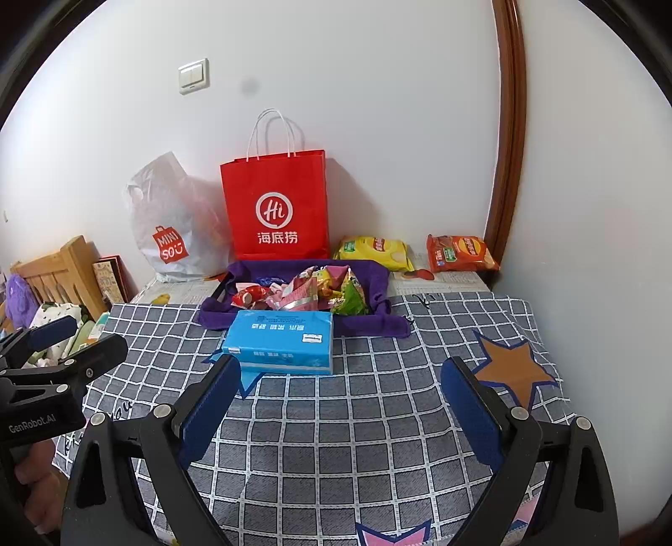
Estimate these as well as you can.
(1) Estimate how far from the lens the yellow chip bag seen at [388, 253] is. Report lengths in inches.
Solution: roughly 23.9 in
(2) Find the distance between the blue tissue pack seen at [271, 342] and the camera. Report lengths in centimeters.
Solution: roughly 33.8 cm
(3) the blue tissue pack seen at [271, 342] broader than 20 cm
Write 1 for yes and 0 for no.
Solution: 0
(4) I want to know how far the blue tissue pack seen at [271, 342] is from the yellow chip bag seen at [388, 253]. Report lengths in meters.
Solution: roughly 0.373 m
